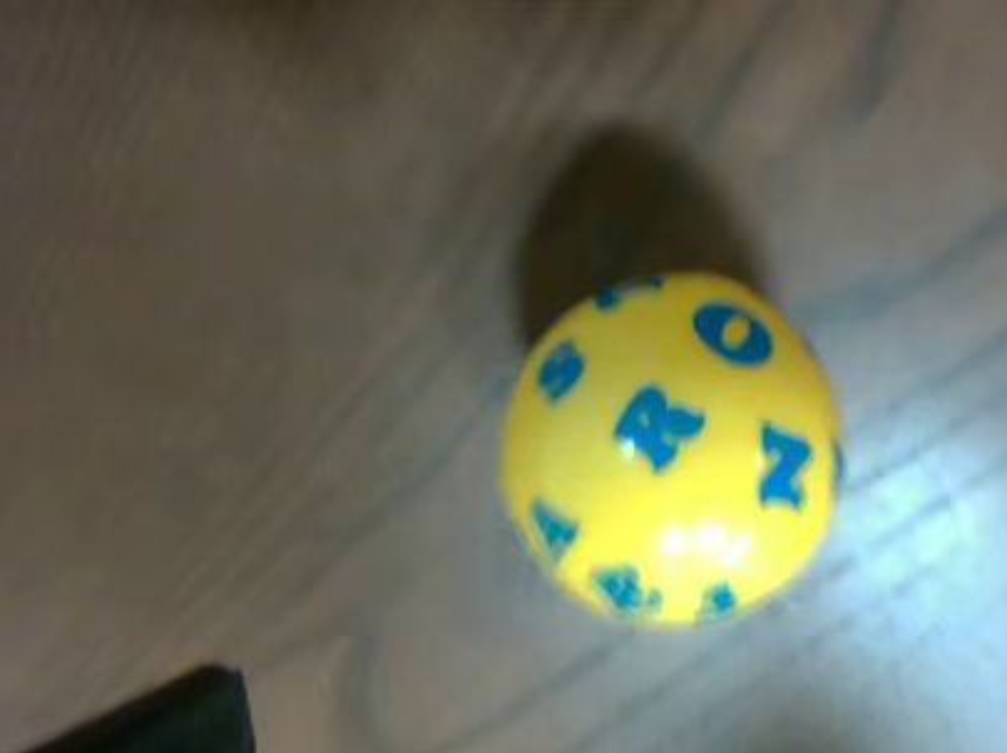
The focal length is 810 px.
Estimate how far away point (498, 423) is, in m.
0.194
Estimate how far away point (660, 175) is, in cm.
16.7
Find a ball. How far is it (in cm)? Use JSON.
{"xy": [672, 421], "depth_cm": 12.7}
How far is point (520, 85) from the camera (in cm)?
16.1
